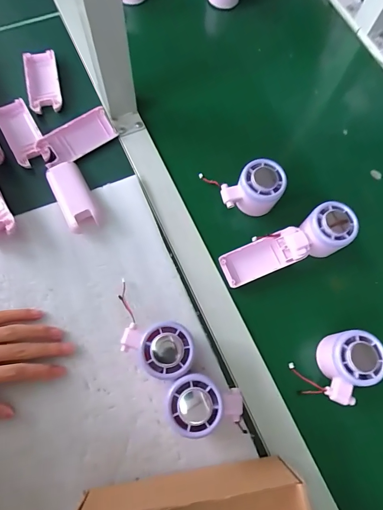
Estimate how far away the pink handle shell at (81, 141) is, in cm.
44.6
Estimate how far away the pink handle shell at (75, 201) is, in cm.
41.8
